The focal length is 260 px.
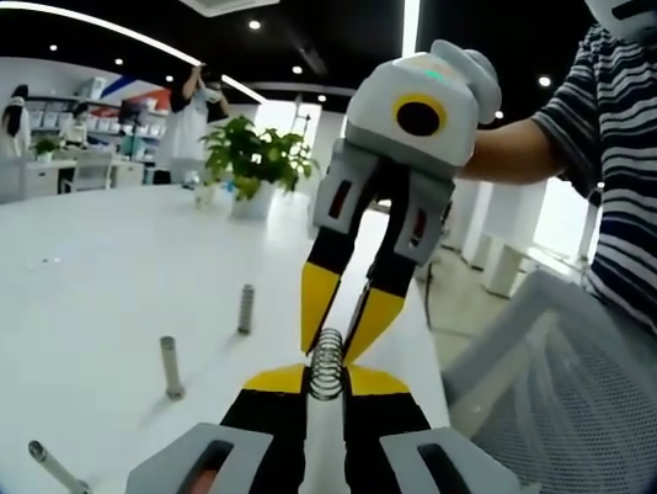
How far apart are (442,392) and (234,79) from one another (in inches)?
230.20

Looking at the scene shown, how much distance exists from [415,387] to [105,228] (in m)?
0.66

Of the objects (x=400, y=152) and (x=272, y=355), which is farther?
(x=272, y=355)

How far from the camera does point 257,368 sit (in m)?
0.22

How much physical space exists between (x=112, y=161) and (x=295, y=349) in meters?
3.09

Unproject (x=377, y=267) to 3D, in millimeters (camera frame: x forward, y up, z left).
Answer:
(142, -12, -27)

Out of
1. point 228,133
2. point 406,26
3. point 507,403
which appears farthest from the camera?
point 406,26

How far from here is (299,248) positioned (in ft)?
2.06

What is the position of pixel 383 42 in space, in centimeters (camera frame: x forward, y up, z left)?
(266.4, 274.4, -73.6)

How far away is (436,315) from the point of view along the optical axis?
2.19 meters

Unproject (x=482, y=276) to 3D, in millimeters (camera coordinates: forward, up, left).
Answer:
(3383, -443, -2293)

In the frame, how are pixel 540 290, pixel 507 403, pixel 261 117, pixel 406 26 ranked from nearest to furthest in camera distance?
pixel 507 403 < pixel 540 290 < pixel 406 26 < pixel 261 117

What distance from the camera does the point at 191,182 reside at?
4.121ft

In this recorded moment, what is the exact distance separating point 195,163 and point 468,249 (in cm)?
460.6

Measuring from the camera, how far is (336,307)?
381 millimetres

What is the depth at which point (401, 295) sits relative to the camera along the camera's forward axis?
13.7 centimetres

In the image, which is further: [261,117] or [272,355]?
[261,117]

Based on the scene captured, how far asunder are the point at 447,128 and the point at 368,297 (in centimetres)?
9.8

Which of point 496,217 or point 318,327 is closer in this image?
point 318,327

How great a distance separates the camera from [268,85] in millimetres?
4541

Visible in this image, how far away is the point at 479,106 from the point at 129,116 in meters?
4.43

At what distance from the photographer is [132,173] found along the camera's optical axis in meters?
2.45

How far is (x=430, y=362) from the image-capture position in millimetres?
282
